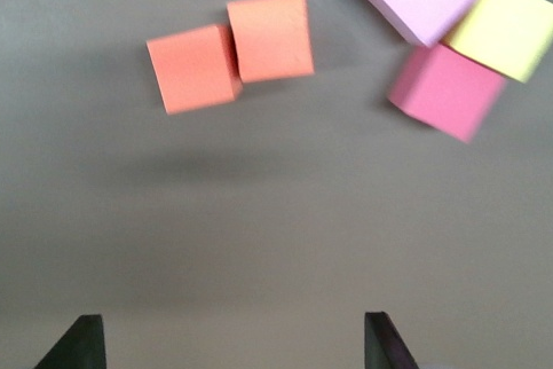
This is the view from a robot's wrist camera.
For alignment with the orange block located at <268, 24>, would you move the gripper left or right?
right
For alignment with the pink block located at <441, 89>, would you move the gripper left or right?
right
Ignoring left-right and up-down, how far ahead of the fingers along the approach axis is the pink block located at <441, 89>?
0.199 m
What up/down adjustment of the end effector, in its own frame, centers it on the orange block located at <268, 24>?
up by 0.141 m
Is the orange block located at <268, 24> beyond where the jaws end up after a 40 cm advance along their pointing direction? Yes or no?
no
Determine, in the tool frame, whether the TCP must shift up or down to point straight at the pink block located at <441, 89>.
up
